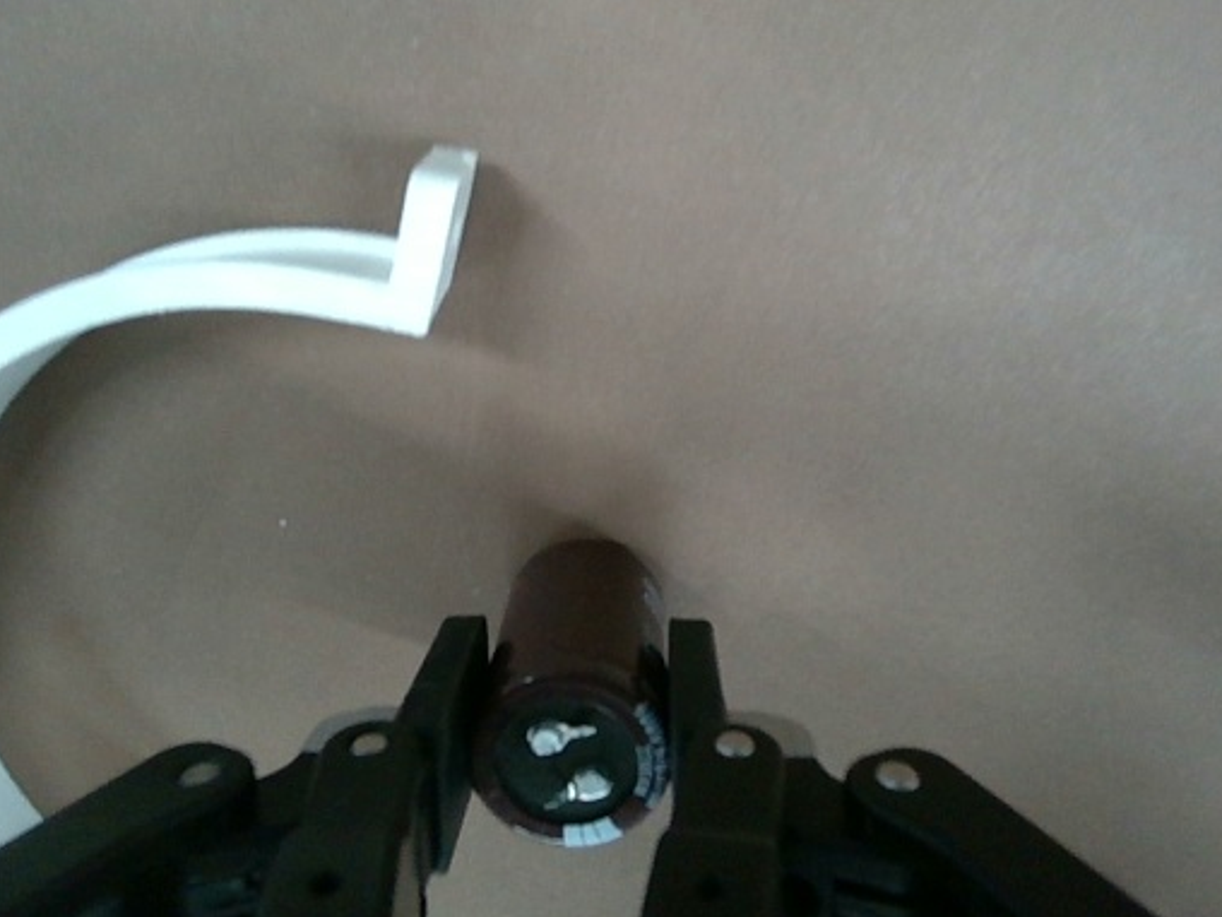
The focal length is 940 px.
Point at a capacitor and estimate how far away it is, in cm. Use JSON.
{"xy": [568, 764], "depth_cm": 13.3}
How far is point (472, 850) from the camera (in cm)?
19.2
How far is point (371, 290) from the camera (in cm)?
13.6
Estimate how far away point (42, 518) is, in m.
0.171
